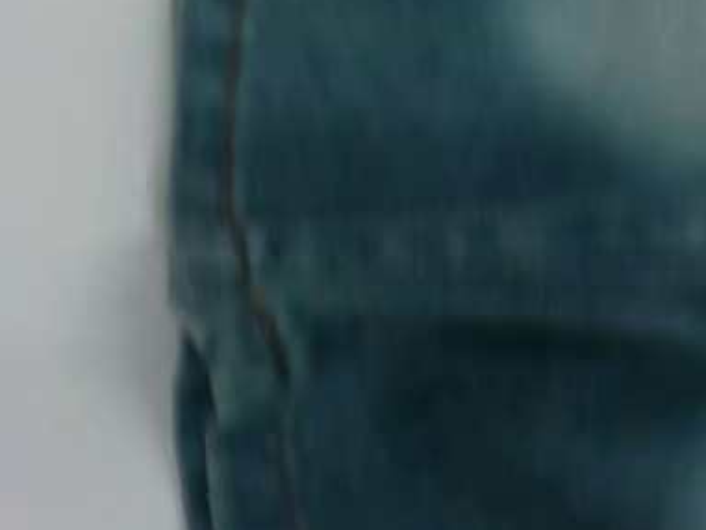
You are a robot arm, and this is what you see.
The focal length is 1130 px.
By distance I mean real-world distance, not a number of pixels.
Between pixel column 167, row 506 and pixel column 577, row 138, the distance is 127 millimeters.
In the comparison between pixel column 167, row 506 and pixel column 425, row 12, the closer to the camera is pixel column 167, row 506.
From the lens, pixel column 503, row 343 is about 248 millimeters away.
